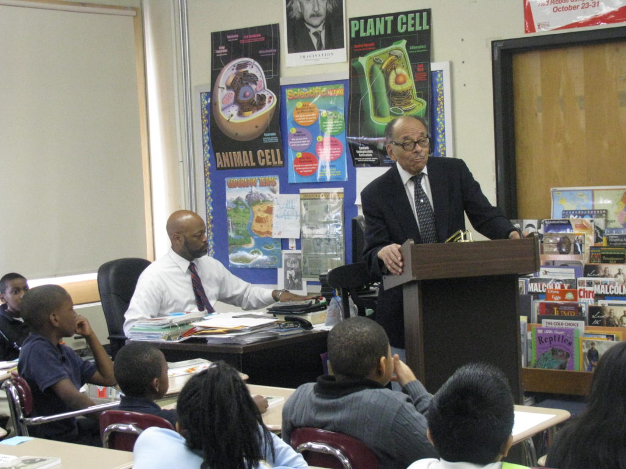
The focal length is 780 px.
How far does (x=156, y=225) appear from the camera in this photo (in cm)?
582

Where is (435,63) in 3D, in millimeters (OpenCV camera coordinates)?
(722, -1010, 4574)

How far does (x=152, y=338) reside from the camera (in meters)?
3.57

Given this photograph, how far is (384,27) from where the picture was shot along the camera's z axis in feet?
15.5

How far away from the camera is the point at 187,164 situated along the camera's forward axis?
549 centimetres

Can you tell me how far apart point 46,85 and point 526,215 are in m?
3.24

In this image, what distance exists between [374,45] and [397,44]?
0.16 metres

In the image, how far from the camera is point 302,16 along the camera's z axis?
4980 mm

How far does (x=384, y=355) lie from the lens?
208 centimetres

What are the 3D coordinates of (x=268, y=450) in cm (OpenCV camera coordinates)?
(-10, 50, 180)

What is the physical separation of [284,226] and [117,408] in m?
2.72

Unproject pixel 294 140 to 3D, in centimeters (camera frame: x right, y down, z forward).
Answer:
(-12, -62, 510)

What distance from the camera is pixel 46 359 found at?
2.96 metres

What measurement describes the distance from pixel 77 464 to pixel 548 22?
11.0 ft

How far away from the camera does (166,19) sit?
5.62 meters

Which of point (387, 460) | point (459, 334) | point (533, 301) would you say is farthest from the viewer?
point (533, 301)

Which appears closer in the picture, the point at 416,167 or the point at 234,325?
the point at 416,167

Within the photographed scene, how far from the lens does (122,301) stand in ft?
14.0

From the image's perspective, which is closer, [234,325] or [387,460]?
[387,460]

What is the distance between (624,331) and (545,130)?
1218mm

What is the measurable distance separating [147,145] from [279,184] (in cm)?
122

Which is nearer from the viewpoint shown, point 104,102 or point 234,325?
point 234,325

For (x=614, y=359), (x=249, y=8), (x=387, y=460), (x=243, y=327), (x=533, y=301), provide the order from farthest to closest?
(x=249, y=8), (x=533, y=301), (x=243, y=327), (x=387, y=460), (x=614, y=359)
